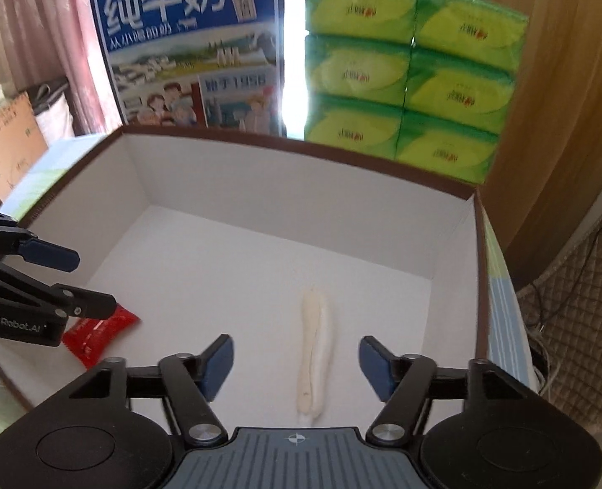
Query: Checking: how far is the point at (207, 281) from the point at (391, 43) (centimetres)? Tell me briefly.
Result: Taking depth into account, the point at (207, 281) and the point at (391, 43) are 34.0 cm apart.
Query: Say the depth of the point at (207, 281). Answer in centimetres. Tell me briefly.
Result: The z-distance from the camera to the point at (207, 281) is 29.3 cm.
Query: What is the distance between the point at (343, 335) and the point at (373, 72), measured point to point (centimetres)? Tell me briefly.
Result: The estimated distance from the point at (373, 72) to the point at (343, 335) is 30.8 cm.
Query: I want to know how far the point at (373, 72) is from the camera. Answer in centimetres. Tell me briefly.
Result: The distance between the lens and the point at (373, 72) is 34.0 cm.
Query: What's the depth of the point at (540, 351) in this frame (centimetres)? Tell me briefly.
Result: From where the picture was taken, the point at (540, 351) is about 51.0 cm away.
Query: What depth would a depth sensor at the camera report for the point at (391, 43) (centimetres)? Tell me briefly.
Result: The camera is separated from the point at (391, 43) by 30.7 cm.
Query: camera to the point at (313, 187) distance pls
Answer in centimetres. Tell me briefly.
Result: Along the camera's viewing axis, the point at (313, 187) is 26.3 cm out.
